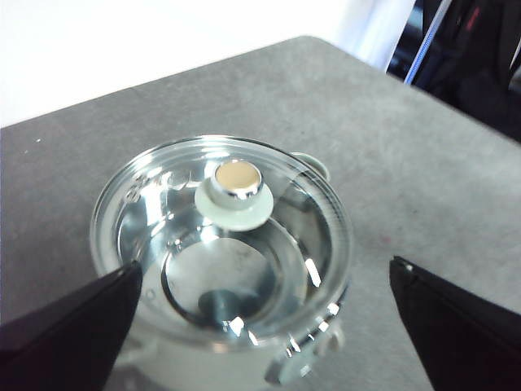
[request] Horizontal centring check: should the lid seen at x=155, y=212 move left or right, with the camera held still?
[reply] right
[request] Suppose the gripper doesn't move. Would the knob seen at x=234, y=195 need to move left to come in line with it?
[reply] no
